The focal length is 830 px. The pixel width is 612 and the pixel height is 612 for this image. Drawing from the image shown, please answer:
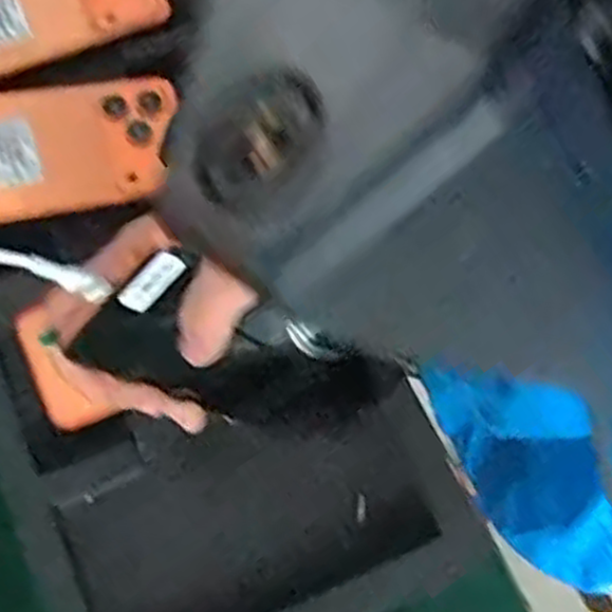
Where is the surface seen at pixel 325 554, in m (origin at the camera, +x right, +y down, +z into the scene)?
(0.011, 0.143, 0.464)

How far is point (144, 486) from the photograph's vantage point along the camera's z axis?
461mm

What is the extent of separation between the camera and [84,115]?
528 mm

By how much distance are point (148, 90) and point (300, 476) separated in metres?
0.25

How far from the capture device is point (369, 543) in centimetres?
46.5

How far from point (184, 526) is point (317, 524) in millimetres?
75

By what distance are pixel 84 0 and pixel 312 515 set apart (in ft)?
1.19

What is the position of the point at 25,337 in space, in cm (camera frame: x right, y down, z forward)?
(-15.1, 2.0, 47.0)

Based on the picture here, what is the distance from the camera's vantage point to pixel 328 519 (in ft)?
1.53

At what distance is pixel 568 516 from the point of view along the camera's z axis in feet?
1.89

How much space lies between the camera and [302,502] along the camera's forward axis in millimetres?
467

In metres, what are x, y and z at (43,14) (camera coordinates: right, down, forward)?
(-0.166, -0.183, 0.584)

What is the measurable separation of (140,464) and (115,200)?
159 mm

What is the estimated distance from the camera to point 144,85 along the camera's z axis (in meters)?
0.54

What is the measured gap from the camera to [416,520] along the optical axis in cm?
46.4

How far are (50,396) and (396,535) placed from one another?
0.686 feet

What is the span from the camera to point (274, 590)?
46.1 centimetres
